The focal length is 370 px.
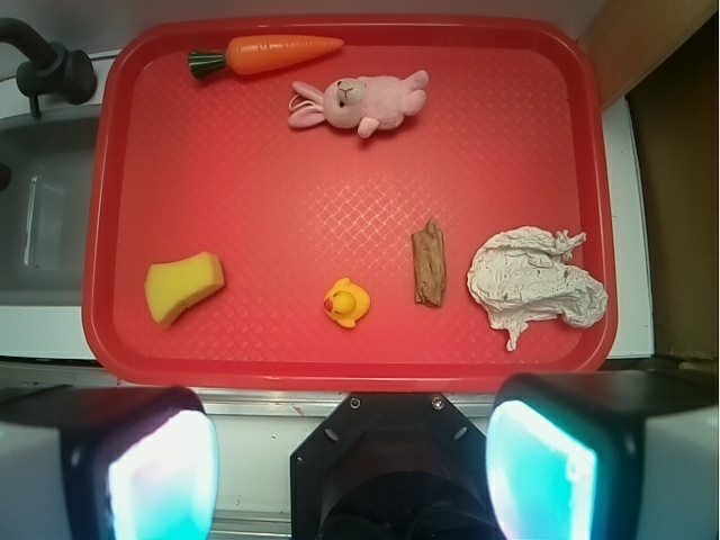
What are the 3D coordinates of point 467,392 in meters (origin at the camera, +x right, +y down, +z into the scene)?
(0.096, 0.089, 0.281)

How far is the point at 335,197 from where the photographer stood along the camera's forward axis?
12.42 inches

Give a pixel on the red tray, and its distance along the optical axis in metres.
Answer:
(339, 372), 0.291 metres

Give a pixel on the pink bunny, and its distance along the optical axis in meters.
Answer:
(362,101), 0.300 meters

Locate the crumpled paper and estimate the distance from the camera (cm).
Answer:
(534, 282), 27.6 cm

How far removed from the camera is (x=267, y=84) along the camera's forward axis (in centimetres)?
32.8

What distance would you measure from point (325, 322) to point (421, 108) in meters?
0.193

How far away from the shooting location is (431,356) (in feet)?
0.983

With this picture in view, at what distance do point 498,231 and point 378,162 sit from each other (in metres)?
0.116

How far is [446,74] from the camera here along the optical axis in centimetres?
32.0

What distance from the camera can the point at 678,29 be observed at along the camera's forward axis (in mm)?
206

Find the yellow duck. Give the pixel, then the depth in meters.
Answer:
(347, 302), 0.292 meters

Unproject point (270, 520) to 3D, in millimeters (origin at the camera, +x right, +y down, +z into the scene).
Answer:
(-59, 203, 298)

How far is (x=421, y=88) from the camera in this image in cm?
29.9

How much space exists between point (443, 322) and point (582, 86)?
23.5cm

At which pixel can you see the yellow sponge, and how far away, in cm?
(182, 287), 29.9 cm

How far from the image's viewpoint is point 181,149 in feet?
1.067

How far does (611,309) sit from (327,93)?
287mm

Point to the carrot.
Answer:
(271, 53)

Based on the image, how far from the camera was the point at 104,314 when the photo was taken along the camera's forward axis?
309 millimetres
